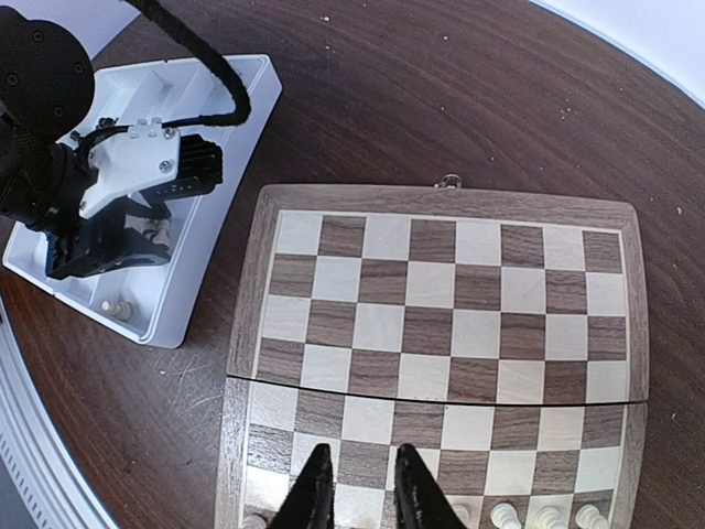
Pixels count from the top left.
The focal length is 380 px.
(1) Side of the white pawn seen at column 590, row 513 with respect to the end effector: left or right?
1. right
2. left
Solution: 1.
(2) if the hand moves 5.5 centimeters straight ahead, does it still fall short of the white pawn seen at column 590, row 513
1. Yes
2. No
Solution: 2.
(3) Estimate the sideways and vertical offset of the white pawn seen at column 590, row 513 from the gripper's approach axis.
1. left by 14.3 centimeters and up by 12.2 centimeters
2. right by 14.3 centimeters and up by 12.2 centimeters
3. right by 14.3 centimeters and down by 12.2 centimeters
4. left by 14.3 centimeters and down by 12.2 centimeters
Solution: 3.
